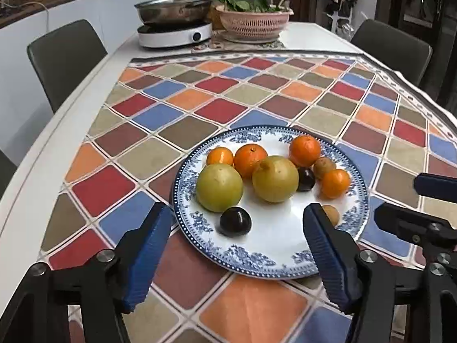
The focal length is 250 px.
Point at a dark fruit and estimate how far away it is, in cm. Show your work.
Location: (236, 220)
Edge pixels: (219, 221), (251, 221)
Span in pixels = 251 - 219 = 32 px
True span ≈ 2.9 cm
Distance = focal length × true span / span in pixels = 250 × 2.9 / 32 = 22.7 cm
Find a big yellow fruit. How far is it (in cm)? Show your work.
Location: (274, 178)
Edge pixels: (252, 179), (298, 179)
Span in pixels = 298 - 252 = 46 px
True span ≈ 4.7 cm
Distance = focal length × true span / span in pixels = 250 × 4.7 / 46 = 25.5 cm
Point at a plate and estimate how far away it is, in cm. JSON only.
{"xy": [274, 249], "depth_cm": 21.3}
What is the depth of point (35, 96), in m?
0.854
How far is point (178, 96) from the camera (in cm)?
46.1
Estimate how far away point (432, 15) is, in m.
1.834
